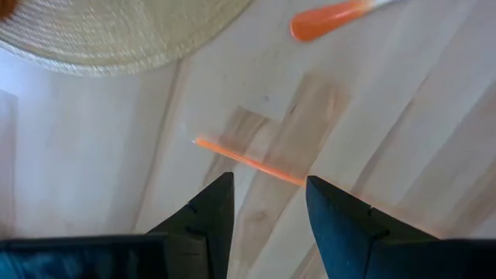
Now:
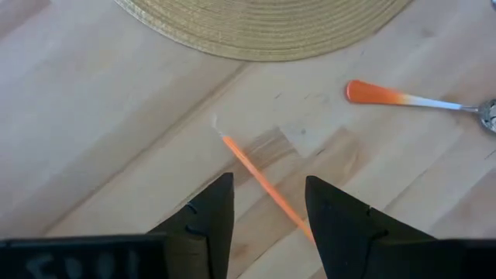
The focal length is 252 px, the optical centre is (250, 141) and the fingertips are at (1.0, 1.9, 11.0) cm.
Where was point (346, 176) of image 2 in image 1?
[331, 122]
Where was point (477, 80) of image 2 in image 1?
out of view
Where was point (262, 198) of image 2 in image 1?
[257, 174]
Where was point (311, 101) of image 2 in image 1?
[262, 62]
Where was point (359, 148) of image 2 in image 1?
[335, 88]
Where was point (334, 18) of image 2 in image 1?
out of view
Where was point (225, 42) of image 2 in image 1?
[149, 53]
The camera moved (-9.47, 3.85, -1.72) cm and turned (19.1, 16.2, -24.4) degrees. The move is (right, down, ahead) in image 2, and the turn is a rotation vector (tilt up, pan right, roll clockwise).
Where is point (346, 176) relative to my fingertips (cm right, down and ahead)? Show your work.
In image 1: (331, 122)
Lens distortion: small
With the camera's turn undone = (331, 122) rotated by (-19.1, -16.2, 24.4) degrees = (243, 225)
Shift in x = 243 - 346 = -103 px
Pixels from centre = 243 - 250 = -7 px
Depth = (focal length × move right - pixels from centre × move ahead) / shift = (252 × (-9.47) - (-7) × (-1.72)) / (-103) = (-2386.44 - 12.04) / (-103) = -2398.48 / (-103) = 23.3 cm
Right of the camera = (x - centre x) × depth / focal length = (346 - 250) × 23.3 / 252 = 8.9 cm
Down from the camera = (y - centre y) × depth / focal length = (176 - 141) × 23.3 / 252 = 3.2 cm
From the fingertips = (right, down, depth) - fingertips = (8.9, 3.2, 23.3) - (1.0, 1.9, 11.0) = (7.9, 1.3, 12.3) cm
Between the fingers? no
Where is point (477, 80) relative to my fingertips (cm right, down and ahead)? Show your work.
In image 1: out of view, so can't triangulate
Depth ≈ 24.7 cm
Right of the camera ≈ 22.6 cm
Down from the camera ≈ -6.1 cm
From the fingertips = (right, down, depth) - fingertips = (22.6, -6.1, 24.7) - (1.0, 1.9, 11.0) = (21.6, -8.0, 13.7) cm
Between the fingers? no
